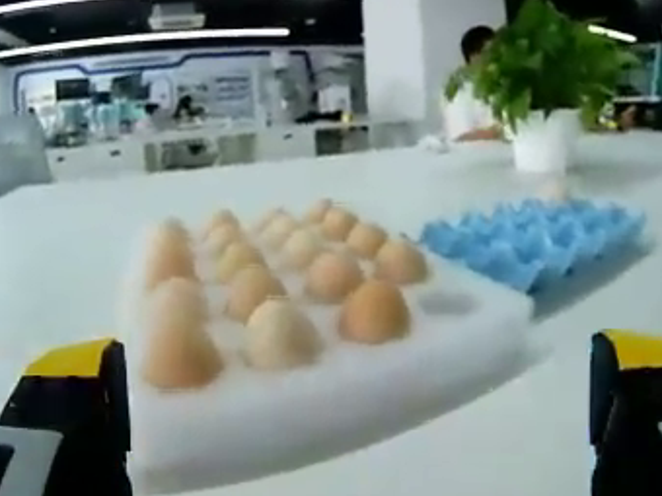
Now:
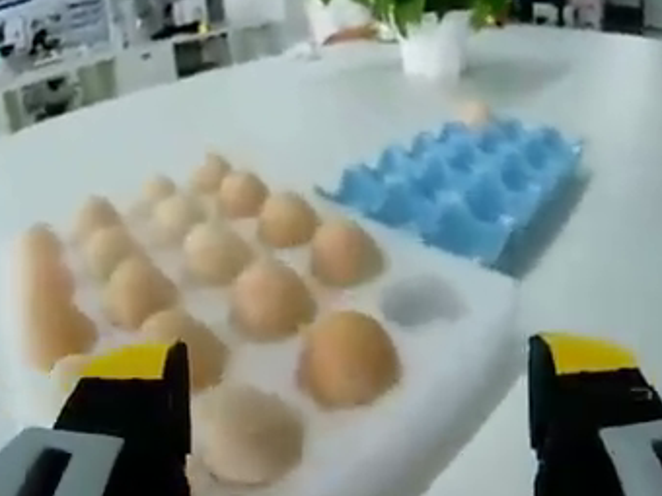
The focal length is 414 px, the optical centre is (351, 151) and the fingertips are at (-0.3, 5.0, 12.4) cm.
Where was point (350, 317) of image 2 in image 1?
[383, 286]
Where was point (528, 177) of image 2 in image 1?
[575, 238]
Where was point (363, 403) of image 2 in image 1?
[372, 344]
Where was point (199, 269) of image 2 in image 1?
[292, 262]
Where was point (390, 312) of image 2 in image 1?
[420, 302]
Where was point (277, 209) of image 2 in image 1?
[360, 232]
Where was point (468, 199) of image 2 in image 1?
[516, 248]
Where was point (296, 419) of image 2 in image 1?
[322, 344]
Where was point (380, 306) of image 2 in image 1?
[415, 298]
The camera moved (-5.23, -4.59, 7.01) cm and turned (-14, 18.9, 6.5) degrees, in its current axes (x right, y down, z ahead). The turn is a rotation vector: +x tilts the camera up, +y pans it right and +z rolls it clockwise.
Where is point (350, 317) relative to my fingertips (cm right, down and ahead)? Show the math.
Match in image 1: (383, 286)
Lens distortion: small
Corrected for the turn = (383, 286) rotated by (14, -18.9, -6.5) degrees = (255, 185)
Shift in y = 185 - 317 = -132 px
Pixels from centre = 185 - 151 = 34 px
Depth = (focal length · move down - pixels from centre · move ahead) / shift = (414 · (-4.59) - 34 · 7.01) / (-132) = (-1900.26 - 238.34) / (-132) = -2138.6 / (-132) = 16.2 cm
Right of the camera ≈ 0.0 cm
Down from the camera ≈ 6.9 cm
From the fingertips = (right, down, depth) - fingertips = (0.0, 6.9, 16.2) - (-0.3, 5.0, 12.4) = (0.3, 1.9, 3.8) cm
Between the fingers? no
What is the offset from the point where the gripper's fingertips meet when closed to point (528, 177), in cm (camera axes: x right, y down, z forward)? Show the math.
Match in image 1: (575, 238)
Lens distortion: too large to triangulate
Depth by eye ≈ 30.1 cm
Right of the camera ≈ 13.8 cm
Down from the camera ≈ 2.1 cm
From the fingertips = (right, down, depth) - fingertips = (13.8, 2.1, 30.1) - (-0.3, 5.0, 12.4) = (14.1, -2.9, 17.7) cm
Between the fingers? no
